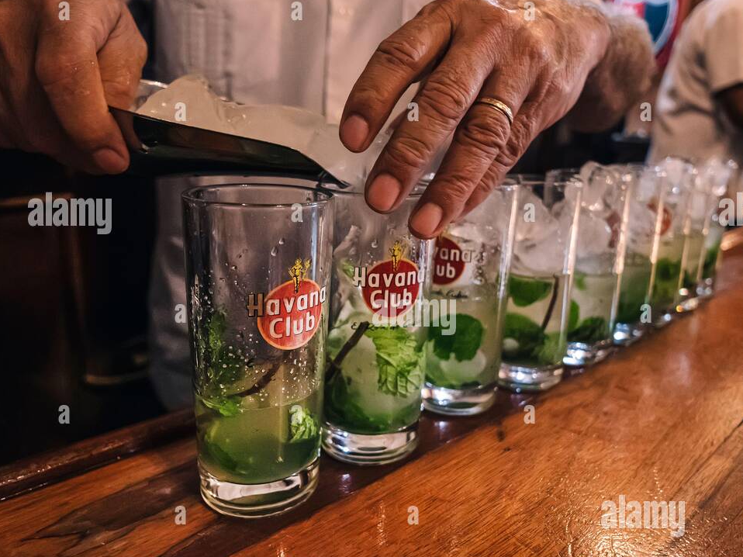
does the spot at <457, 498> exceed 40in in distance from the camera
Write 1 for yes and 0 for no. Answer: 0
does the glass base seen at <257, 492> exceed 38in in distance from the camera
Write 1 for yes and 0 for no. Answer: 0
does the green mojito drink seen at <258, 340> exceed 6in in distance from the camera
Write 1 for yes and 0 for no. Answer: 1
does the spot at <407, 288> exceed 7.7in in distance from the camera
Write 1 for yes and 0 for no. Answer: 1
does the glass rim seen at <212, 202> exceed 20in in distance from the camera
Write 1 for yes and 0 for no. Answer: 0
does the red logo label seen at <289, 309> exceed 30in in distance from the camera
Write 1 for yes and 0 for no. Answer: 0
